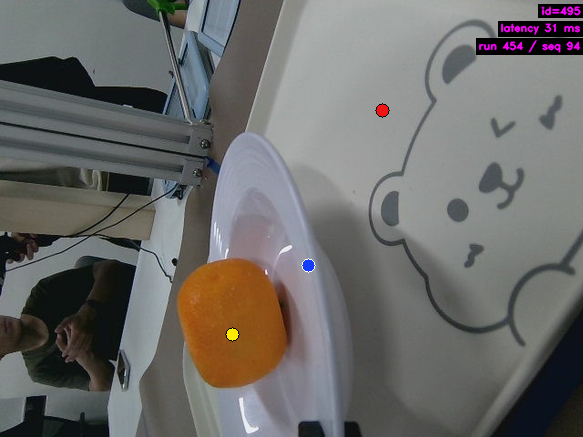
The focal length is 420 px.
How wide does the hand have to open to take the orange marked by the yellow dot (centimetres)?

5.0 centimeters

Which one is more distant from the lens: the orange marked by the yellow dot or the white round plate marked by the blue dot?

The orange

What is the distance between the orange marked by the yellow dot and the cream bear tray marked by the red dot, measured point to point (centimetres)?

13.6 centimeters

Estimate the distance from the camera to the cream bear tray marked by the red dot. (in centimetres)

21.7 centimeters

